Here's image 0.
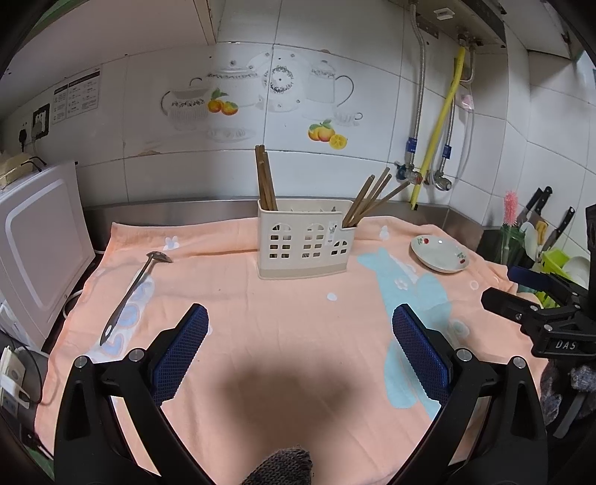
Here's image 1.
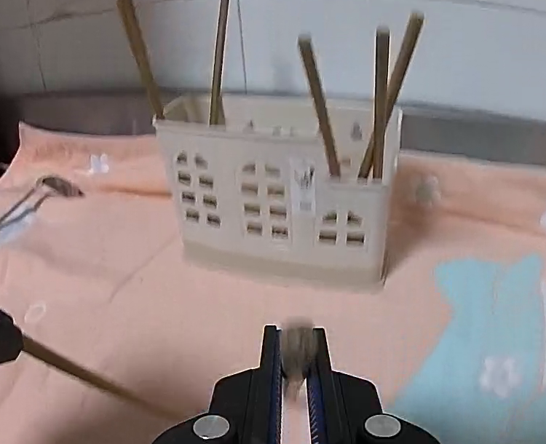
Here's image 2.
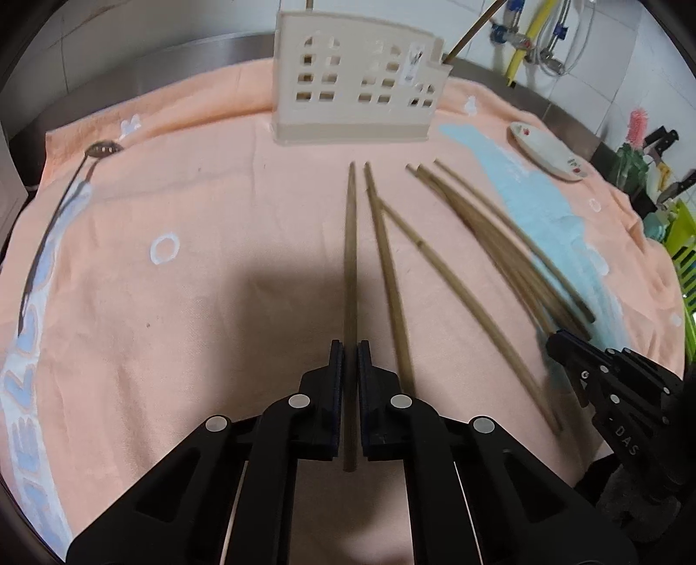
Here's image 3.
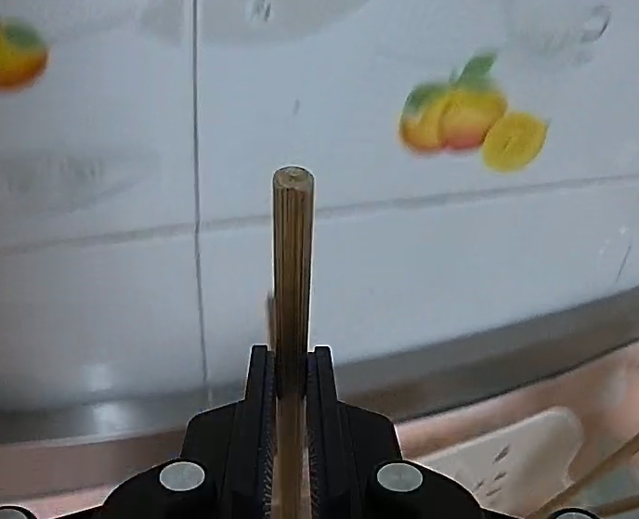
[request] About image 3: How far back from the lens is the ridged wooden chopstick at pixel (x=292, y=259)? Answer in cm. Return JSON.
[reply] {"estimate_cm": 10.5}
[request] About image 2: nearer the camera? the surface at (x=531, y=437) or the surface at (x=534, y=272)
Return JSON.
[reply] {"estimate": "surface at (x=531, y=437)"}
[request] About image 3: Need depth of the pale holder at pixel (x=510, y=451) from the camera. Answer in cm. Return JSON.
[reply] {"estimate_cm": 29.6}
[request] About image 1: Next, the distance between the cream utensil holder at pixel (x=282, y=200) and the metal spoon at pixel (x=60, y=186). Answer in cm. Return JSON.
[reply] {"estimate_cm": 33.0}
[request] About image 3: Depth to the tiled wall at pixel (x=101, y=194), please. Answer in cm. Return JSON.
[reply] {"estimate_cm": 24.0}
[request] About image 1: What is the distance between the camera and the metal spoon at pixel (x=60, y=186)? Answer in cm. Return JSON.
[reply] {"estimate_cm": 52.3}
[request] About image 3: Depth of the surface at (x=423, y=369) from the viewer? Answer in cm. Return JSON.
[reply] {"estimate_cm": 36.0}
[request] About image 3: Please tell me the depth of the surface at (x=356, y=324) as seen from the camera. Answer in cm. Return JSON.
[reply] {"estimate_cm": 34.3}
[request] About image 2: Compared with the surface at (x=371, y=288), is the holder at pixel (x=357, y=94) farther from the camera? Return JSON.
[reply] {"estimate": true}
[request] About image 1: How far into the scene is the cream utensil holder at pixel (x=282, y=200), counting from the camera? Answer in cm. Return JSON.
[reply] {"estimate_cm": 34.8}
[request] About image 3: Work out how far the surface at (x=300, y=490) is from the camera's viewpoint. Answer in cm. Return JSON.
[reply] {"estimate_cm": 12.5}
